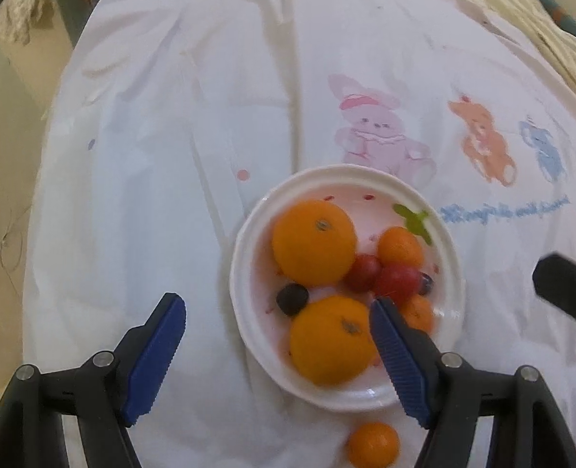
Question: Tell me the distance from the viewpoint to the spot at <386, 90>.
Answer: 319 millimetres from the camera.

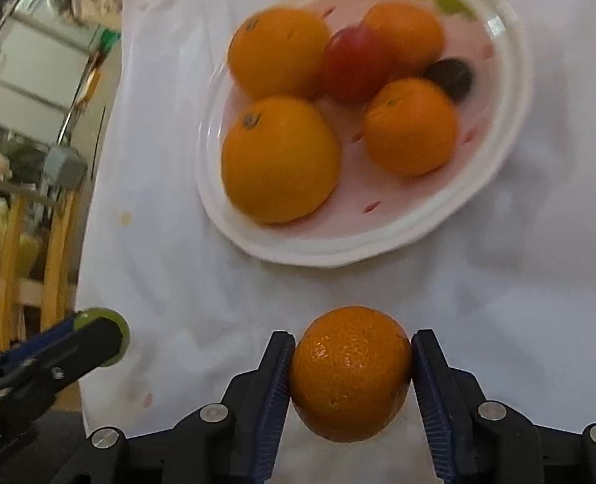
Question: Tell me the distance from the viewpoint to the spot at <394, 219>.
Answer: 158 millimetres from the camera.

